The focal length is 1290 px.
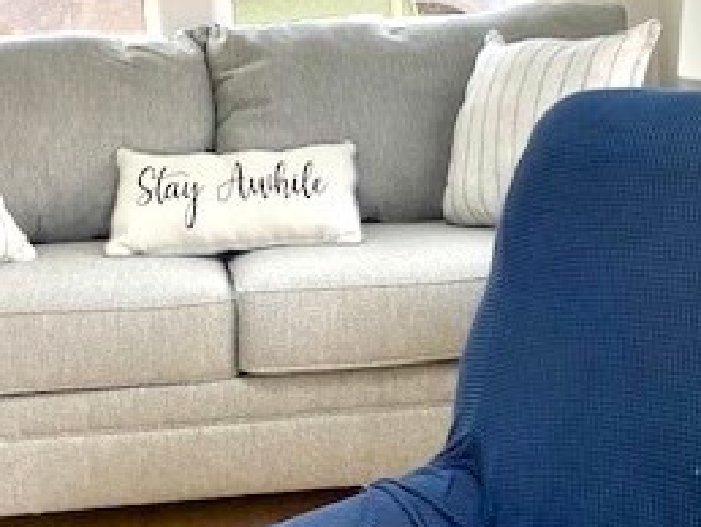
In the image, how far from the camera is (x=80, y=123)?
2769mm

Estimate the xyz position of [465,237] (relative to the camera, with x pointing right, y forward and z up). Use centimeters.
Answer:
(23, 258, 5)

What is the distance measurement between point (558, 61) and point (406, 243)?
0.51m

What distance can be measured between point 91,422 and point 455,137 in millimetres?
959

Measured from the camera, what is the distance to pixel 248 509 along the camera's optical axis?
260 centimetres

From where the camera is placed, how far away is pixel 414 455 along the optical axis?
2458 mm

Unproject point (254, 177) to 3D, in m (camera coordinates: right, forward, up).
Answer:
(-0.20, 2.61, 0.17)

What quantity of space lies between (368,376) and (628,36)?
889 millimetres

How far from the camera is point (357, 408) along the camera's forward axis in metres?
2.43

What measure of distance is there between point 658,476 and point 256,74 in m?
1.63

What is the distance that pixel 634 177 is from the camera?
59.9 inches

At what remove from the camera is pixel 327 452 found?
2440 mm

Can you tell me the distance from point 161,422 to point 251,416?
16 centimetres

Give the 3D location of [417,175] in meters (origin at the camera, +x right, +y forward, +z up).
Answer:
(0.14, 2.80, 0.19)

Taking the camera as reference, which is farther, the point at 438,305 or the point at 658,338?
the point at 438,305

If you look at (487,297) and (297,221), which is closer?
(487,297)

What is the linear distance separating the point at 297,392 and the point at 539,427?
94cm

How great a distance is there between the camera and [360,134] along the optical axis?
9.16ft

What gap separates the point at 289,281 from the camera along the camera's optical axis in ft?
7.74

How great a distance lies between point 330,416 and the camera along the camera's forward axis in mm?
2426

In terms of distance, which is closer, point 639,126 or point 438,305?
point 639,126
